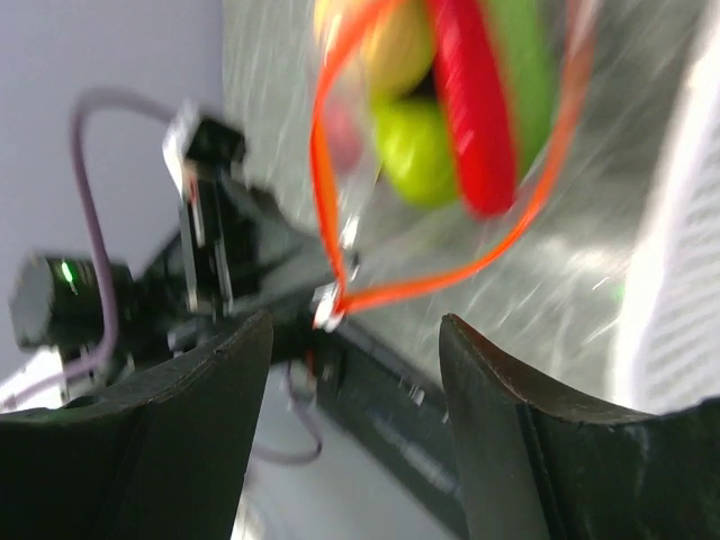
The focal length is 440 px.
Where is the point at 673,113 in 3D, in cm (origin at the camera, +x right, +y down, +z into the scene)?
(16.4, -8.3, 23.5)

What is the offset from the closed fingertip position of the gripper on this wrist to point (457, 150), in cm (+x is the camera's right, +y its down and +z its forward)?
(4.6, -7.2, 5.2)

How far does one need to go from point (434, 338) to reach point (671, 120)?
0.24 meters

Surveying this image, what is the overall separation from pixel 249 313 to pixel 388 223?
0.19m

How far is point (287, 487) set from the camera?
0.72m

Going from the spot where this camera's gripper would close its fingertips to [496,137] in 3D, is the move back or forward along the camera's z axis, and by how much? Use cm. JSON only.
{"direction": "forward", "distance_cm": 4.6}

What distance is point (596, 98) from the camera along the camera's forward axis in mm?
263

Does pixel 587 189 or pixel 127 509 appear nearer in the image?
pixel 127 509

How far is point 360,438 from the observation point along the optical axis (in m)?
0.52

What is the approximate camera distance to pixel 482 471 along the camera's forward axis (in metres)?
0.09

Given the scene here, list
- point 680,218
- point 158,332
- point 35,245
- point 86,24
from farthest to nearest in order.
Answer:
point 35,245 → point 86,24 → point 158,332 → point 680,218

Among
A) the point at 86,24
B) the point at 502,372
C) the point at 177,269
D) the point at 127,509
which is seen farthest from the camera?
the point at 86,24

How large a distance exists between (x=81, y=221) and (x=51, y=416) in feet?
2.26

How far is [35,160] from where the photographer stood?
0.58m

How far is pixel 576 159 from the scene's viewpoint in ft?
0.91

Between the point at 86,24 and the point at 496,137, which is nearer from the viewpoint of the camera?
the point at 496,137

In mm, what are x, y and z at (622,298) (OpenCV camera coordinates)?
(156, 19, 270)

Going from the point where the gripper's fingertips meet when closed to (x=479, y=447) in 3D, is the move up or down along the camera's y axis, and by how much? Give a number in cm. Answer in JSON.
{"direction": "down", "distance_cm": 1.9}

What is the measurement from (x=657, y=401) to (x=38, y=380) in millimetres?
435

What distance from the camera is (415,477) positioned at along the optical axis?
45.2cm

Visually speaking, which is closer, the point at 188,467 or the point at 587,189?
the point at 188,467

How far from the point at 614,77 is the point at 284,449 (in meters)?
0.66

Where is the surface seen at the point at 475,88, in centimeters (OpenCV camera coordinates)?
(4.5, -7.6, 18.5)

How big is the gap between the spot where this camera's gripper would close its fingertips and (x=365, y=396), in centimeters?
37.1

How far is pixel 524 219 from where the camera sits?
1.011 ft

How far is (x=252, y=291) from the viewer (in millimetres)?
280

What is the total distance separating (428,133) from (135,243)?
59.7 centimetres
